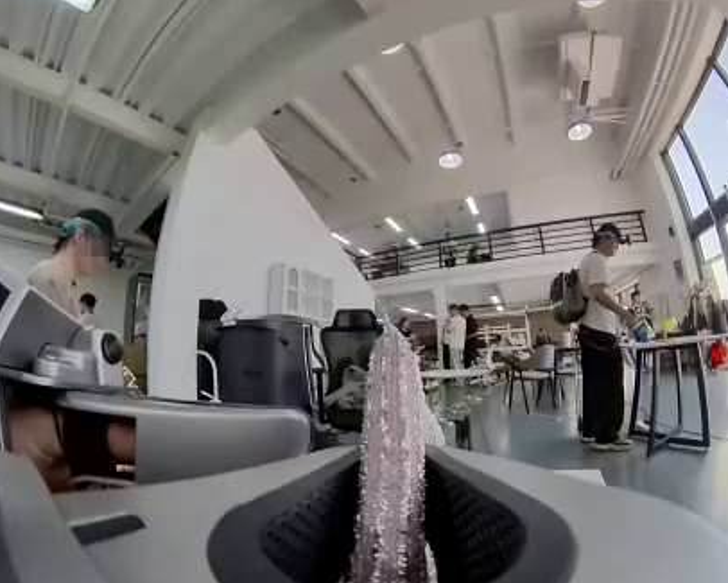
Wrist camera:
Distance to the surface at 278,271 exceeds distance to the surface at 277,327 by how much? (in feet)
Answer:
5.2 feet.
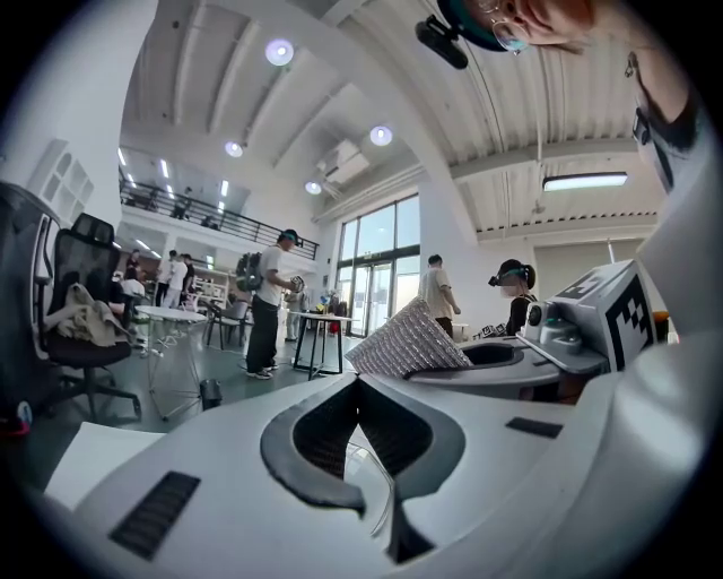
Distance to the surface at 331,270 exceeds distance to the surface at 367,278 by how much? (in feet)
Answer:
2.5 feet.
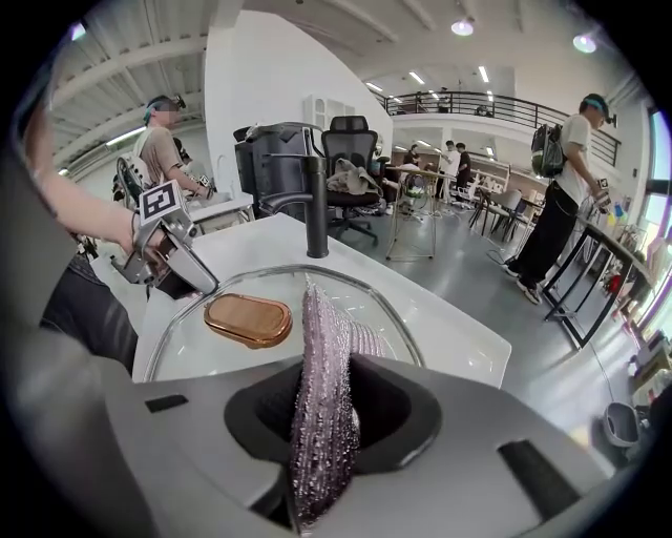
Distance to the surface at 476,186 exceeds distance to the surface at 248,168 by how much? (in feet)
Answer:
5.3 feet.
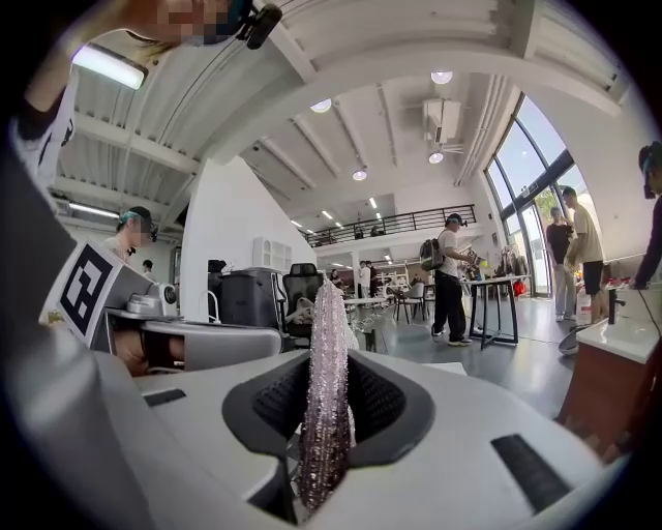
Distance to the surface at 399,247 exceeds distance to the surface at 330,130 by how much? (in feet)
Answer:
5.6 feet.
